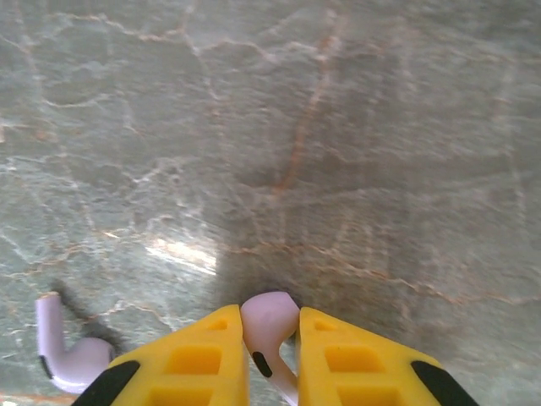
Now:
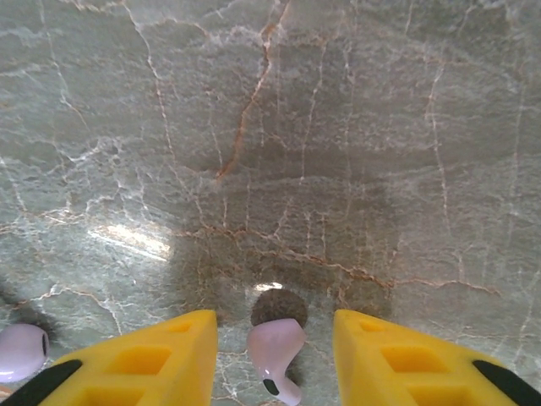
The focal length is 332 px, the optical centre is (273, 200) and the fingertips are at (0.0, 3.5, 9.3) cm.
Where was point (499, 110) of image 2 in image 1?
out of view
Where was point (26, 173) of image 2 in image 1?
[94, 195]
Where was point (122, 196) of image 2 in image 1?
[182, 214]
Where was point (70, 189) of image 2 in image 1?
[134, 208]
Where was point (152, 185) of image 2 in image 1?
[210, 203]
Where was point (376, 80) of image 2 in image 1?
[439, 86]
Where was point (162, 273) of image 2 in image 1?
[220, 290]
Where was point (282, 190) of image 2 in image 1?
[340, 204]
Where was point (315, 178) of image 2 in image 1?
[375, 190]
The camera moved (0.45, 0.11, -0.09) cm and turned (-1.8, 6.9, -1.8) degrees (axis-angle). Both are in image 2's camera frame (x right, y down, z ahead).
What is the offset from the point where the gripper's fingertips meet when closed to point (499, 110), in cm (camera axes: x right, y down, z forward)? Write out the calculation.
In image 1: out of view, so can't triangulate
Depth ≈ 7.5 cm
Right of the camera = (x - centre x) * depth / focal length = (499 - 273) * 7.5 / 332 = 5.1 cm
Down from the camera = (y - centre y) * depth / focal length = (110 - 200) * 7.5 / 332 = -2.0 cm
Offset = (right, down, depth) - fingertips = (5.1, -2.0, 7.5) - (0.0, 3.5, 9.3) = (5.1, -5.5, -1.8) cm
Between the fingers? no
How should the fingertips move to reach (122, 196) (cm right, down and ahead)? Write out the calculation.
In image 1: (182, 214)
Lens distortion: small
With the camera's turn undone = (182, 214) rotated by (1.8, -6.9, 1.8) degrees = (137, 200)
Disparity in x = 137 - 122 = 15 px
Pixels from centre = 137 - 273 = -136 px
Depth = (focal length * move right - pixels from centre * move ahead) / disparity = (332 * 0.45 - (-136) * (-0.09)) / 15 = (149.4 - 12.24) / 15 = 137.16 / 15 = 9.1 cm
Right of the camera = (x - centre x) * depth / focal length = (122 - 273) * 9.1 / 332 = -4.1 cm
Down from the camera = (y - centre y) * depth / focal length = (196 - 200) * 9.1 / 332 = -0.1 cm
Offset = (right, down, depth) - fingertips = (-4.1, -0.1, 9.1) - (0.0, 3.5, 9.3) = (-4.1, -3.6, -0.2) cm
Between the fingers? no
